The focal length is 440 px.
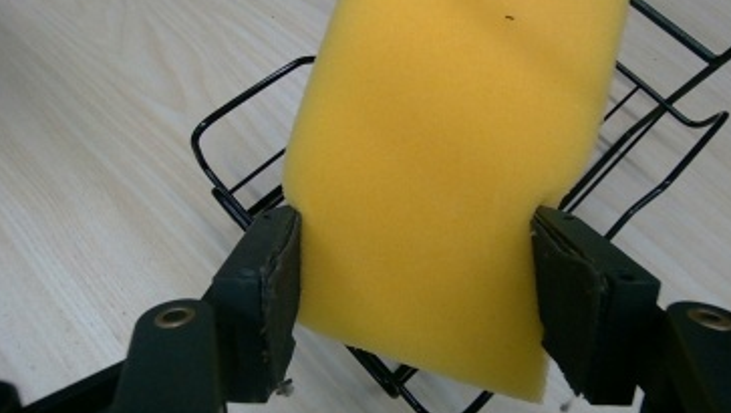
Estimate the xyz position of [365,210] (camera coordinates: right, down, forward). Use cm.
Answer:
(0.0, 0.1, 9.7)

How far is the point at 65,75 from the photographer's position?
0.815 feet

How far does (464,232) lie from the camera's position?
95mm

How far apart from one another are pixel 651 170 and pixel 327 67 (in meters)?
0.219

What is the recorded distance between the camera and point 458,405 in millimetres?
193

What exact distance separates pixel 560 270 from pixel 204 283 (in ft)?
0.563

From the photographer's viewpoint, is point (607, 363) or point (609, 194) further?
point (609, 194)

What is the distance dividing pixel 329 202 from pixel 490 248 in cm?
3.7

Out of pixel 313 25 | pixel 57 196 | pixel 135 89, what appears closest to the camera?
pixel 57 196

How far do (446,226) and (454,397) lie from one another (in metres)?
0.130

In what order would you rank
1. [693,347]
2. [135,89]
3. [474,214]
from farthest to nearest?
[135,89] > [474,214] > [693,347]

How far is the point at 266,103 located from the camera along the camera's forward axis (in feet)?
0.806

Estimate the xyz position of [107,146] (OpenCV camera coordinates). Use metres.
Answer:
(-0.136, -0.032, 0.233)

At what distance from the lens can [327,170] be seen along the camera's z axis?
0.098 metres

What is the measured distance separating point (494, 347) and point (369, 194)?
0.043 metres

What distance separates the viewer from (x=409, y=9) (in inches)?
3.85

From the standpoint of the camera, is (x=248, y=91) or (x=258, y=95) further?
(x=258, y=95)

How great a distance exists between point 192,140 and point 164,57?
0.353 feet

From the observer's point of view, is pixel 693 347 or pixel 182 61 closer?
pixel 693 347

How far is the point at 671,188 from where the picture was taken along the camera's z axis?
0.238m

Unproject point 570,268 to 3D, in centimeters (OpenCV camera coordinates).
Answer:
(3.7, 1.1, 7.8)

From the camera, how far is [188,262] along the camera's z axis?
0.694 ft

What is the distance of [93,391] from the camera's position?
2.52 inches
